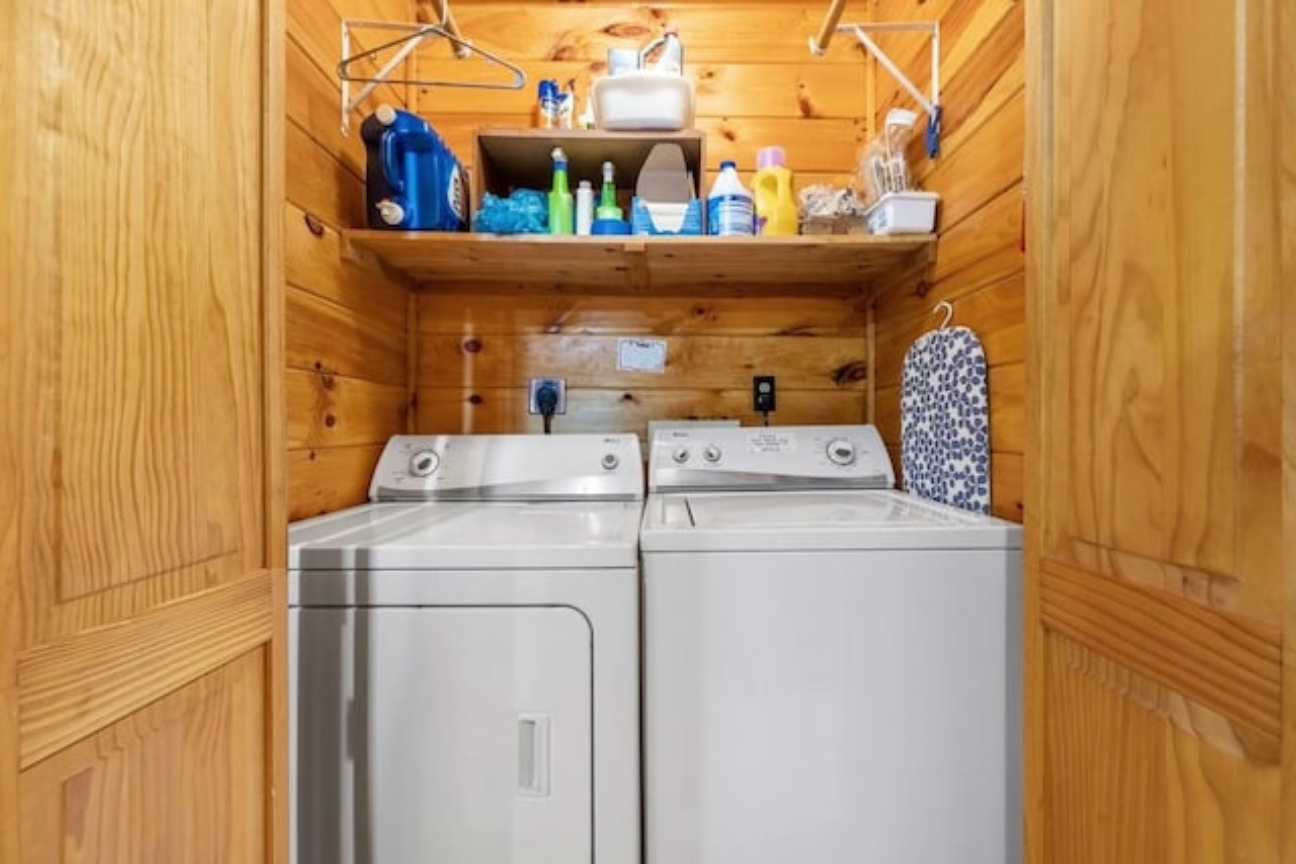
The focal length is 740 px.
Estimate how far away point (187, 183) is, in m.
0.820
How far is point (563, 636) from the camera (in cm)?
114.4
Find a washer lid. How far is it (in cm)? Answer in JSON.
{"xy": [819, 523], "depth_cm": 127.4}
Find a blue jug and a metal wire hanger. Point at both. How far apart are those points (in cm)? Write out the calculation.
Blue jug: pixel (410, 175), depth ≈ 162.6 cm
Metal wire hanger: pixel (403, 55), depth ≈ 163.0 cm
Gap across the image ≈ 26.3 cm
Depth gap = 163.0 − 162.6 = 0.4 cm
Straight-line distance = √(gap across the image² + depth gap²) = √(26.3² + 0.4²) = 26.3 cm
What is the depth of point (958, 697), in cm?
120.7
